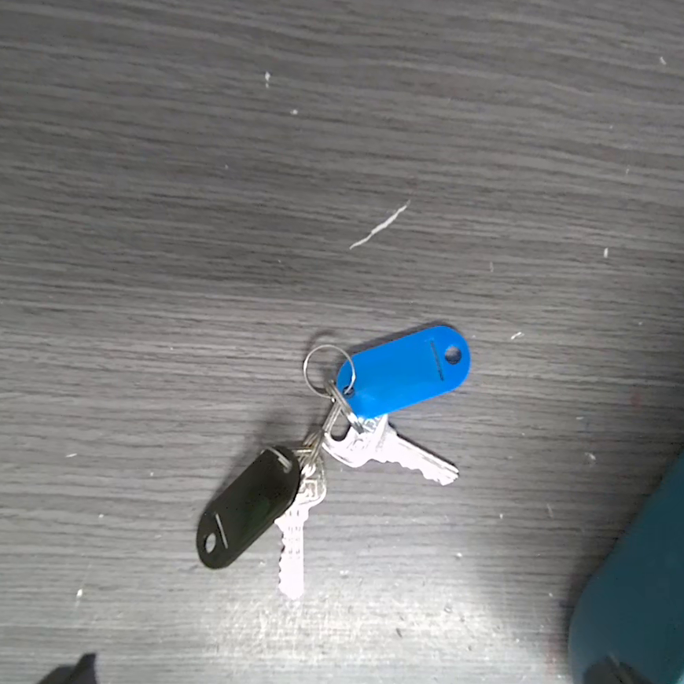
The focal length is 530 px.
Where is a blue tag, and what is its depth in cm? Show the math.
Location: (409, 369)
Endpoints: (348, 391), (468, 349)
Size in pixels = sqrt((468 - 348)^2 + (391 - 349)^2) = 127 px
True size ≈ 4.5 cm
Depth = focal length * true size / size in pixels = 530 * 4.5 / 127 = 18.8 cm
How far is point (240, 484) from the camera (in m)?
0.18
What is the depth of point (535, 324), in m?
0.19
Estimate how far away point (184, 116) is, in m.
0.17
